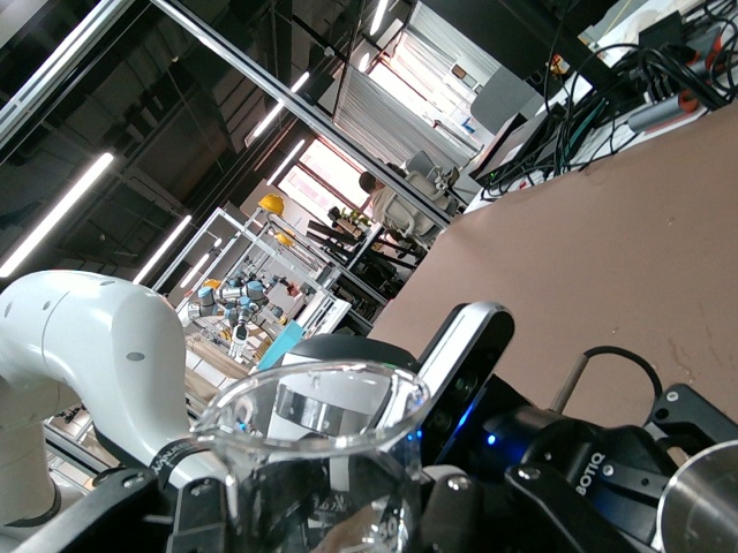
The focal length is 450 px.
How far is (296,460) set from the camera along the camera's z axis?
0.305 ft

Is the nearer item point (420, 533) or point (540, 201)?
point (420, 533)

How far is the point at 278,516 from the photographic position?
0.093 m

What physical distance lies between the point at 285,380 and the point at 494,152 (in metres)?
1.296

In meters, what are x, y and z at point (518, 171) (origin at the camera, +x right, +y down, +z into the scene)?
(0.343, -0.251, 1.041)

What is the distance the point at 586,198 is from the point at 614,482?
602 millimetres

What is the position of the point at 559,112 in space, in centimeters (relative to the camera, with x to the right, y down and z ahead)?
(43.0, -38.0, 101.2)

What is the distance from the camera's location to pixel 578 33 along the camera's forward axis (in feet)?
2.692

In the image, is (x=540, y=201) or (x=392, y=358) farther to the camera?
(x=540, y=201)

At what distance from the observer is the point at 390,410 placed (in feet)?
0.410

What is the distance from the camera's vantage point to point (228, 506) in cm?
9.9

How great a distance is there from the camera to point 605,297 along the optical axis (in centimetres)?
47.1

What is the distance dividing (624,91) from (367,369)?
0.852m

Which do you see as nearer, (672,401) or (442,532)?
(442,532)

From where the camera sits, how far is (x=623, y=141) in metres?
0.719

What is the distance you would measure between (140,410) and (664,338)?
45.3 centimetres

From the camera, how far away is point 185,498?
0.336 ft

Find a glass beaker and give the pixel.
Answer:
(313, 442)
